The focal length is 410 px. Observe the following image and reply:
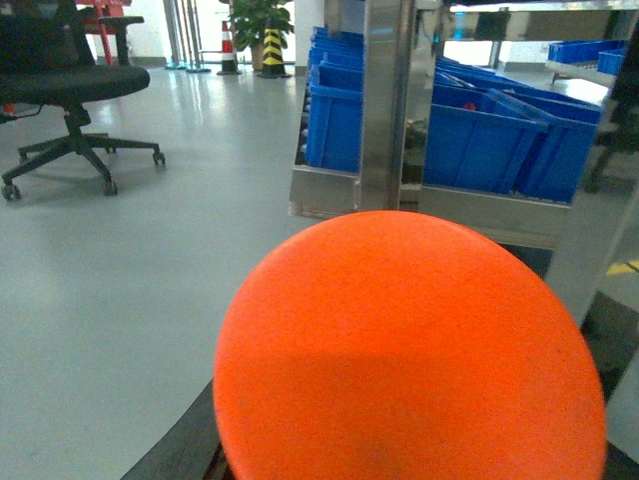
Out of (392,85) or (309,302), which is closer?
(309,302)

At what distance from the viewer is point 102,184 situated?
1.68m

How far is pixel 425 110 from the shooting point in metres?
0.63

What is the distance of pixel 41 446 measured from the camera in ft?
2.24

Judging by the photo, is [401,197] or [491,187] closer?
[401,197]

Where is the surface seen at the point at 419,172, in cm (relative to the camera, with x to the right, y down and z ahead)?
(15.4, -12.9, 67.8)

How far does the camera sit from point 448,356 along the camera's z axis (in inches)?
2.61

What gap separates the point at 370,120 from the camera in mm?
688

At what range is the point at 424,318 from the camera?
2.73 inches

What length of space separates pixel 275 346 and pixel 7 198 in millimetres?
1919

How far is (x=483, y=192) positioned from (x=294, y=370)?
85.7 centimetres

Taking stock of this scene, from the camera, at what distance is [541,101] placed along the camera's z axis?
110.2 cm

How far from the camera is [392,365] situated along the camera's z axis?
0.07 m

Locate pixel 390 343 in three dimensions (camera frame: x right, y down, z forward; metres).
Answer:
(0.010, 0.016, 0.067)

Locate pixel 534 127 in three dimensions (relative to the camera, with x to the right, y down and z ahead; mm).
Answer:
(408, -241, 790)

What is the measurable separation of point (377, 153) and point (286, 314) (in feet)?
2.22

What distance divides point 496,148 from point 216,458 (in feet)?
2.85

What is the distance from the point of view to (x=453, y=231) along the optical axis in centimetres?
8.2

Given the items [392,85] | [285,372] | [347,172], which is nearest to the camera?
[285,372]

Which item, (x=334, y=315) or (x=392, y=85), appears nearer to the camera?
(x=334, y=315)

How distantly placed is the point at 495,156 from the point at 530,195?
14.2 cm

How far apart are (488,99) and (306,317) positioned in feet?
3.68

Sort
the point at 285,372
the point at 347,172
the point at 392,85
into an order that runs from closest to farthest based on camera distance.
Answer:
the point at 285,372 → the point at 392,85 → the point at 347,172
